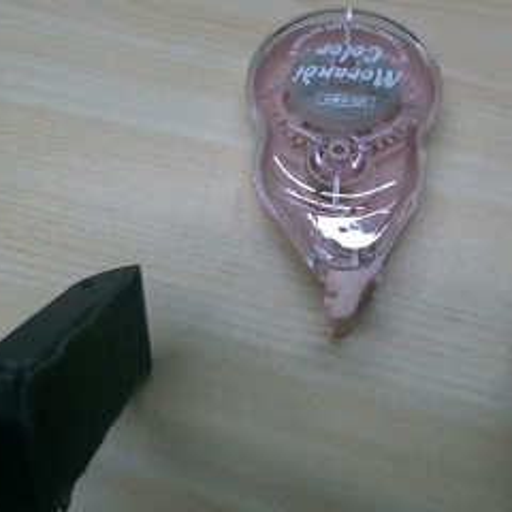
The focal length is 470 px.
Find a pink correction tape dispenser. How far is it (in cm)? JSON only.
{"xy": [342, 80], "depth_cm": 11.6}
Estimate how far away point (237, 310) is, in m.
0.105
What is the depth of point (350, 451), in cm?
9.2
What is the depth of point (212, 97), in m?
0.136
